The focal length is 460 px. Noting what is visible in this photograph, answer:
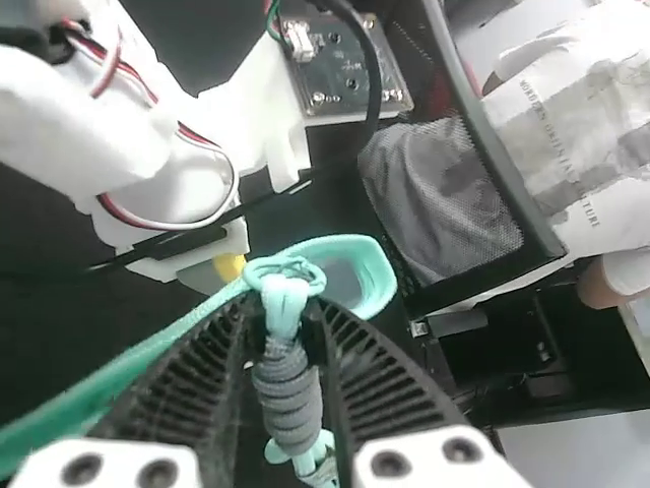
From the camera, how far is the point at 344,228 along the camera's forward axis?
580 millimetres

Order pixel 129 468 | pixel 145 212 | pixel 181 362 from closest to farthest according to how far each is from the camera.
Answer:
pixel 129 468 → pixel 181 362 → pixel 145 212

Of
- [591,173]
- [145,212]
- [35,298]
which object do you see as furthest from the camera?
[591,173]

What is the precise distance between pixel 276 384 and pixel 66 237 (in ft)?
0.92

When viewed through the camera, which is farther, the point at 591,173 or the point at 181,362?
the point at 591,173

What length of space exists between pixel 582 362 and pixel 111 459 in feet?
4.56

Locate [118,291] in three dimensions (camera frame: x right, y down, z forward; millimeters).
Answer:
(-152, 41, 350)

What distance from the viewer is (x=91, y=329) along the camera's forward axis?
325 millimetres

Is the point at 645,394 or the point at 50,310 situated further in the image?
the point at 645,394

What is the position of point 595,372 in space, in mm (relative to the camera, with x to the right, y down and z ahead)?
(716, 349, 1197)

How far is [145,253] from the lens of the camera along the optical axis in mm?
181

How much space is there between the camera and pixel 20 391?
0.926 ft

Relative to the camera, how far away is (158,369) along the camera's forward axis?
9.5cm

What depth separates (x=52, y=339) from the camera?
0.31 metres

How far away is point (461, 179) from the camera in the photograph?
717 mm

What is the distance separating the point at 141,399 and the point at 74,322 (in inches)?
10.65

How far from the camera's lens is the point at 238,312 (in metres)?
0.12

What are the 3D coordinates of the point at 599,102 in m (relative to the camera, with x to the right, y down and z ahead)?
(0.399, -0.193, 0.658)

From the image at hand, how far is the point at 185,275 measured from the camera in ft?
0.64

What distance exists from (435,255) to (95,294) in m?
0.53

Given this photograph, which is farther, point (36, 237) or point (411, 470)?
point (36, 237)

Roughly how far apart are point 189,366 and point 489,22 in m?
2.36

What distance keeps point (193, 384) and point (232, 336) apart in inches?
0.73
